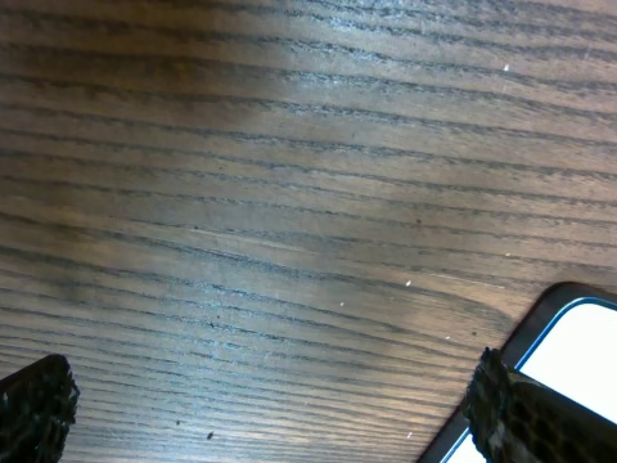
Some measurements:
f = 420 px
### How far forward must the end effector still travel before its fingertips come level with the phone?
~0.027m

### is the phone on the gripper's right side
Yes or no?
yes

